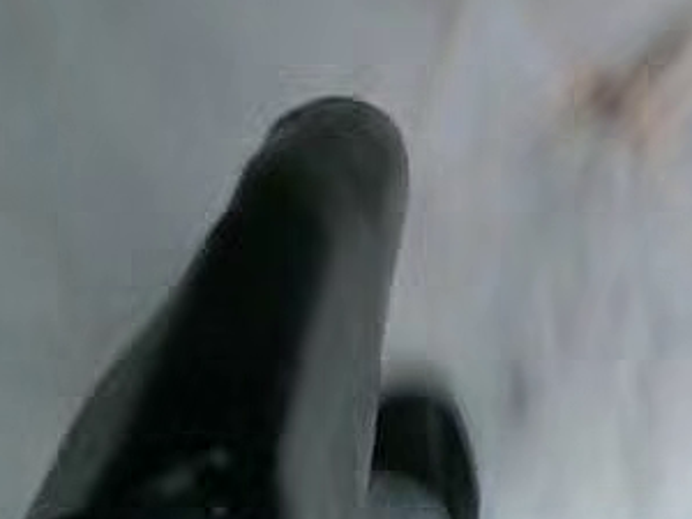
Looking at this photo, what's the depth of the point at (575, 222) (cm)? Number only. 63.5
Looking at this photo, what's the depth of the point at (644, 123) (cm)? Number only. 63.0
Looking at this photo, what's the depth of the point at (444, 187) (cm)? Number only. 65.3
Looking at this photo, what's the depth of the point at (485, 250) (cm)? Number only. 64.4
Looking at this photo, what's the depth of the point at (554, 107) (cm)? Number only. 64.1
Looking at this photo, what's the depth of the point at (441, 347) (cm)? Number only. 64.6
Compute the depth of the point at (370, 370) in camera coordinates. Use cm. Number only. 7.8
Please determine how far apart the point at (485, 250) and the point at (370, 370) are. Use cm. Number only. 57.5
